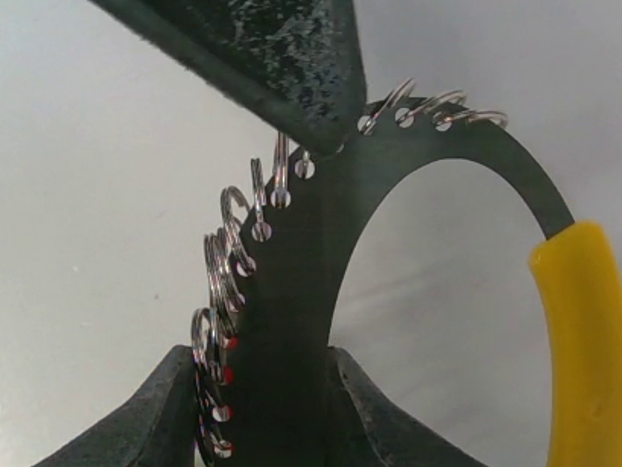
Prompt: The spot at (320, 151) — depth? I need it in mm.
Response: 108 mm, roughly.

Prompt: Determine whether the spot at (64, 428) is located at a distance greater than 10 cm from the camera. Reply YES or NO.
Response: YES.

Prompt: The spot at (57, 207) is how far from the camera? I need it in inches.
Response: Looks like 9.3 in.

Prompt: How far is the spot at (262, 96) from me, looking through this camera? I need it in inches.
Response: The depth is 4.0 in.

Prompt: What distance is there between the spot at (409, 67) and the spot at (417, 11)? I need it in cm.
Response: Best guess: 2.6 cm.

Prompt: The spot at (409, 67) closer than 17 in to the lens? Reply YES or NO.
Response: YES.

